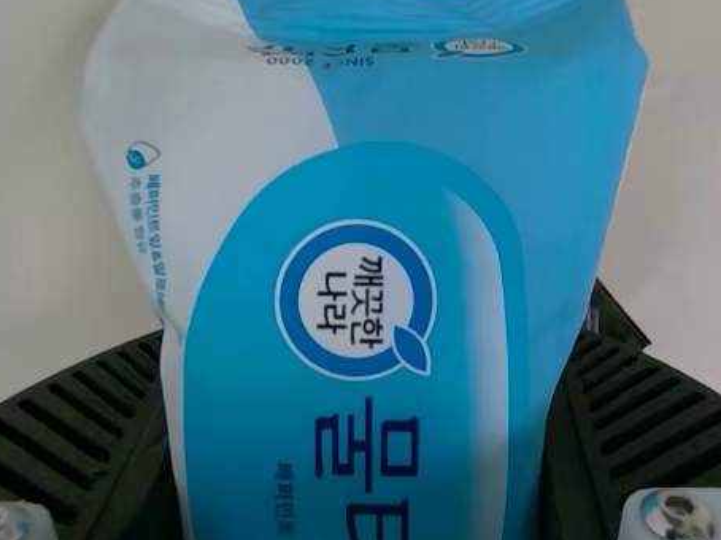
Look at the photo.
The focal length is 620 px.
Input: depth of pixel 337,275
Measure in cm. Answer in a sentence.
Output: The estimated depth of pixel 337,275 from the camera is 8.5 centimetres.
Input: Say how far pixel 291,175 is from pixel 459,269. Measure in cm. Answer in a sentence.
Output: Taking depth into account, pixel 291,175 and pixel 459,269 are 2.6 centimetres apart.
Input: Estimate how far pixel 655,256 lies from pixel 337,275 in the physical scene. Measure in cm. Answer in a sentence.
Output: The direct distance between pixel 337,275 and pixel 655,256 works out to 8.8 centimetres.
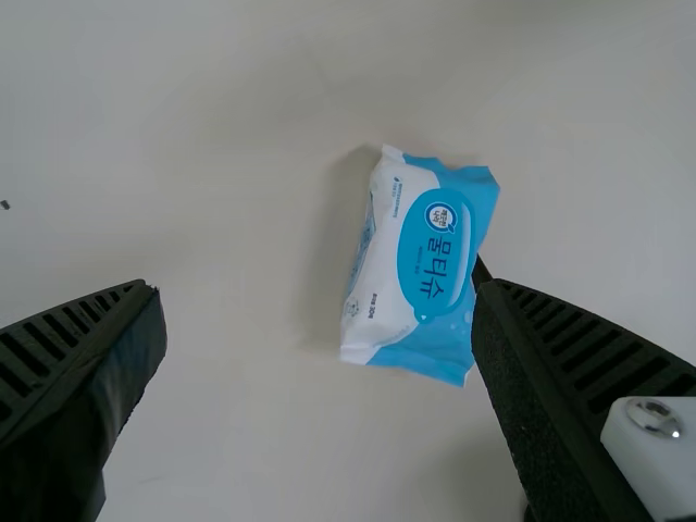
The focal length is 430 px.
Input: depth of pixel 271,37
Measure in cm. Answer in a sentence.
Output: The estimated depth of pixel 271,37 from the camera is 31.1 centimetres.
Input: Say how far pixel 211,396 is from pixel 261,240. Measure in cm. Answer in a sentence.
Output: Taking depth into account, pixel 211,396 and pixel 261,240 are 10.4 centimetres apart.
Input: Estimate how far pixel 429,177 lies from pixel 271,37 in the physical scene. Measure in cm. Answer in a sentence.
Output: The direct distance between pixel 271,37 and pixel 429,177 works out to 16.2 centimetres.
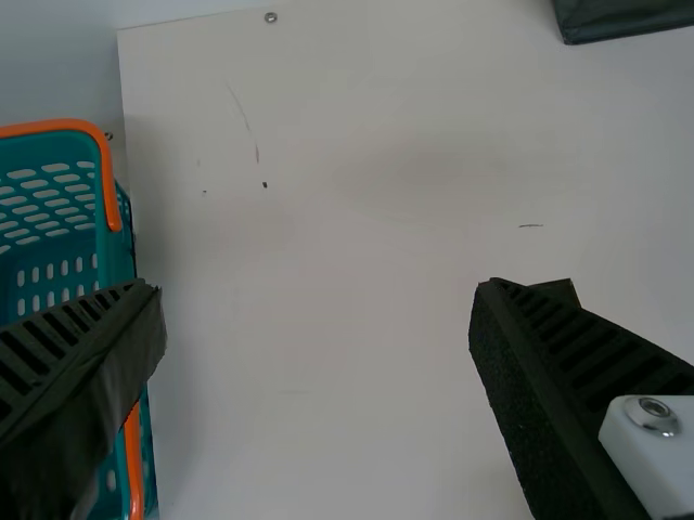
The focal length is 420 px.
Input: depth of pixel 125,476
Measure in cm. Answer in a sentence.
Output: The estimated depth of pixel 125,476 from the camera is 27.4 centimetres.
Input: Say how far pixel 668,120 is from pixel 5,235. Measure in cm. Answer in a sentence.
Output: Taking depth into account, pixel 668,120 and pixel 5,235 are 74.4 centimetres apart.
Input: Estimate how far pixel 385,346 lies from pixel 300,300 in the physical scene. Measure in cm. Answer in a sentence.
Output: The direct distance between pixel 300,300 and pixel 385,346 works out to 8.3 centimetres.
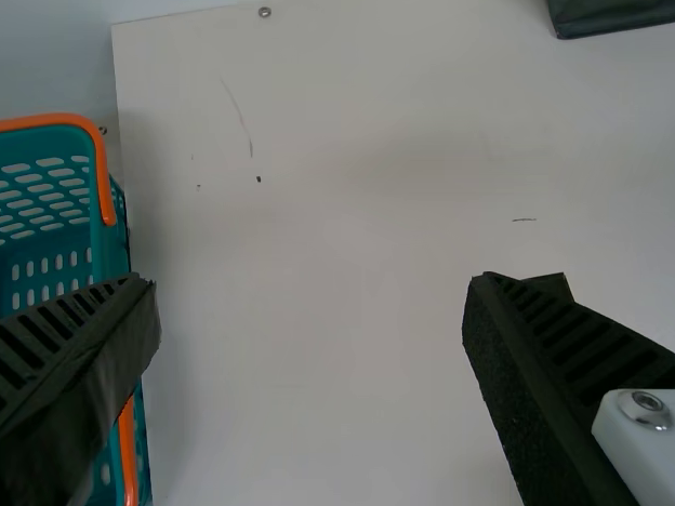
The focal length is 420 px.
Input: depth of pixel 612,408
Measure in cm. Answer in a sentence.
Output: The estimated depth of pixel 612,408 from the camera is 6.4 centimetres.
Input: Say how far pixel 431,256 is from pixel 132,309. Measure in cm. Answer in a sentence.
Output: Taking depth into account, pixel 431,256 and pixel 132,309 are 31.8 centimetres apart.
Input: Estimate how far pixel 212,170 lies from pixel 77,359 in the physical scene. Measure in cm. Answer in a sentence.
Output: The direct distance between pixel 77,359 and pixel 212,170 works out to 35.3 centimetres.
